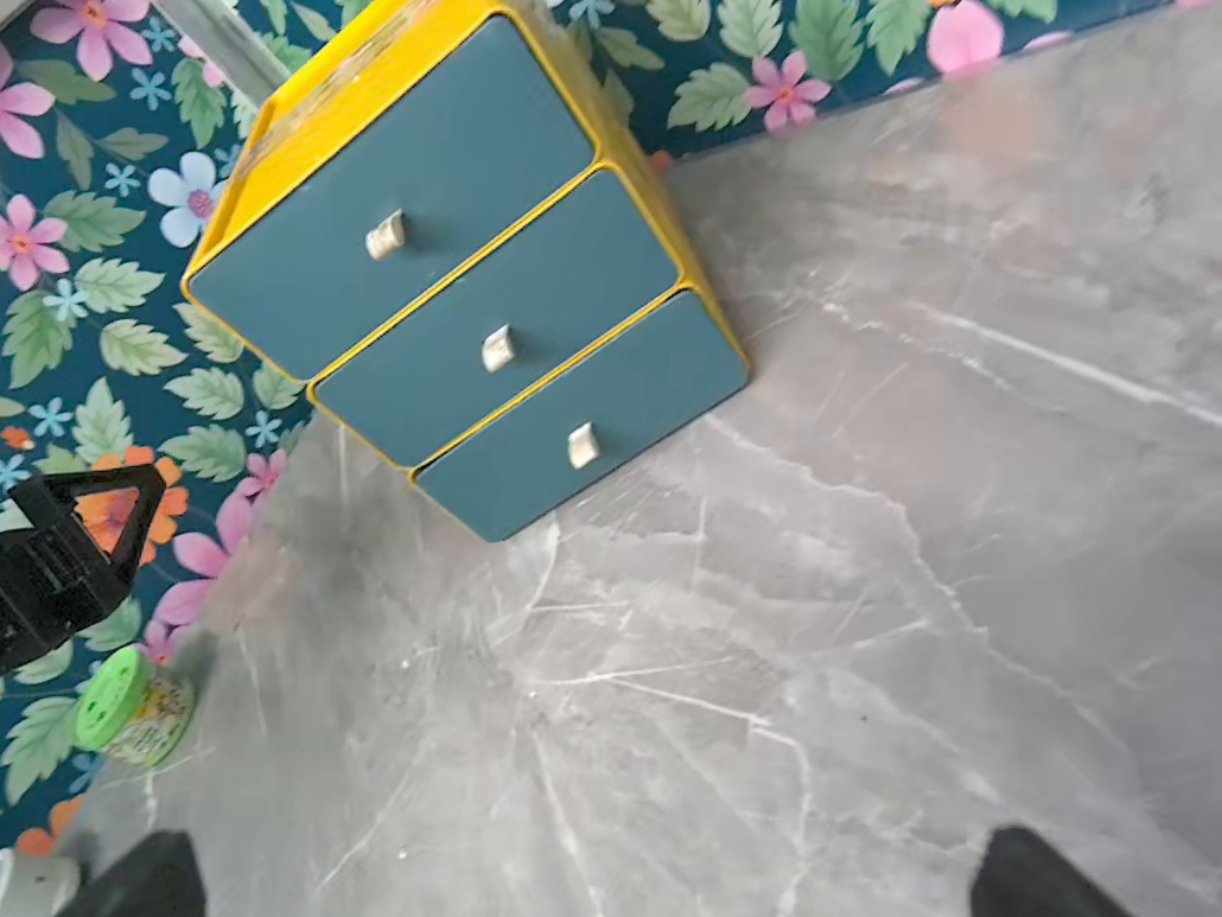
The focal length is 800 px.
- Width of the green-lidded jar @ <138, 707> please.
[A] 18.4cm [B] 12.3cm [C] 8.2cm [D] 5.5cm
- [C]
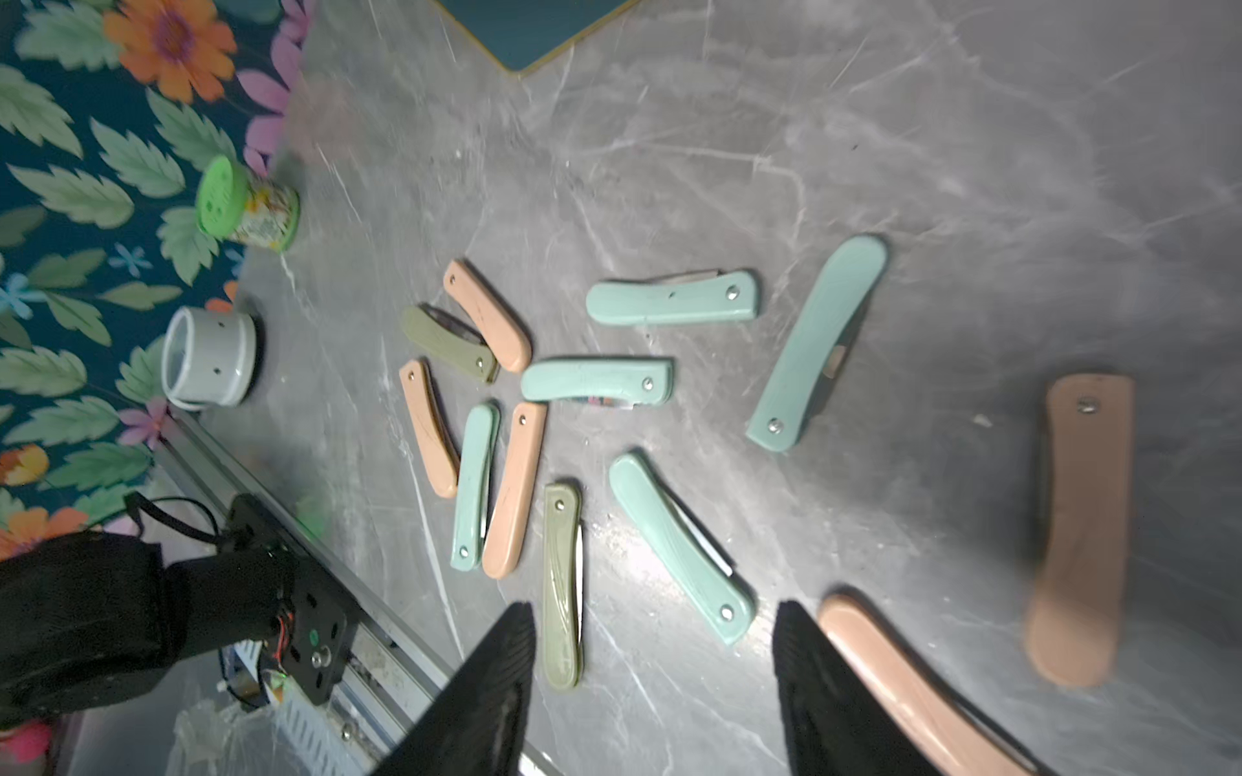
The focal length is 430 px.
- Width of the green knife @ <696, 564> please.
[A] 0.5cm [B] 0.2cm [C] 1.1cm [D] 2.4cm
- [D]
